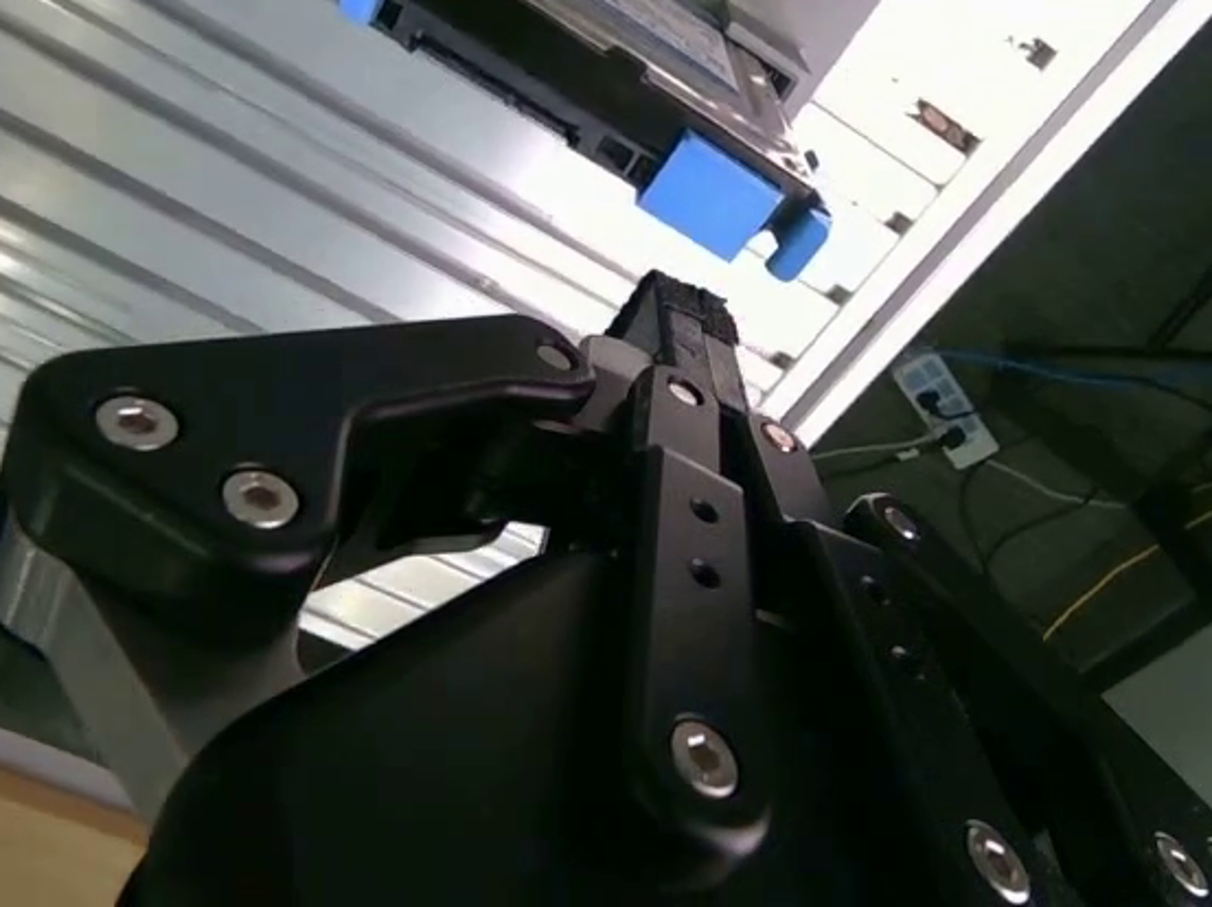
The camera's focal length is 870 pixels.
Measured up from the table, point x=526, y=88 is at 15.6 cm.
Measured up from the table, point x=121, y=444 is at 28.8 cm.
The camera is 34.3 cm above the table.
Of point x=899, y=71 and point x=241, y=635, point x=899, y=71 is lower.
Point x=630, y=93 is 15.6 cm above the table.
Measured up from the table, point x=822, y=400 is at 0.0 cm.
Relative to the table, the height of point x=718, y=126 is 15.7 cm.
